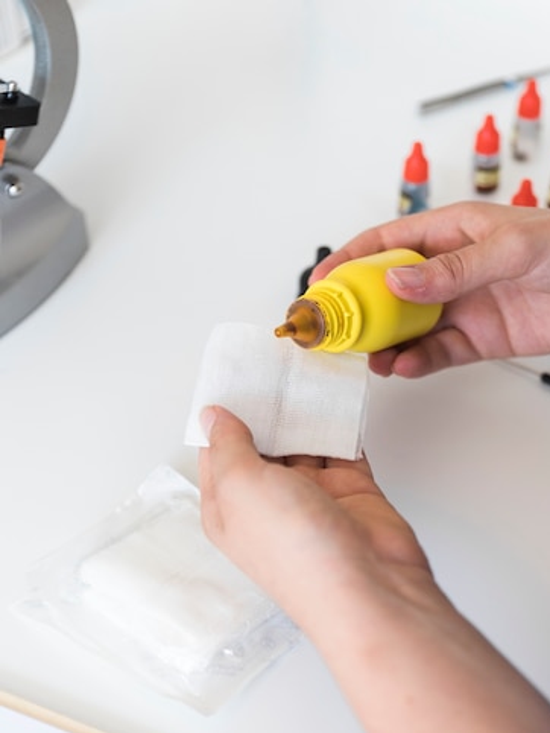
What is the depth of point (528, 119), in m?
1.043
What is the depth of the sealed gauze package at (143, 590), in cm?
65.9
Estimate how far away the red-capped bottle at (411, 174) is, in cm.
95.3
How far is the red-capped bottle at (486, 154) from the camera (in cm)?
98.7
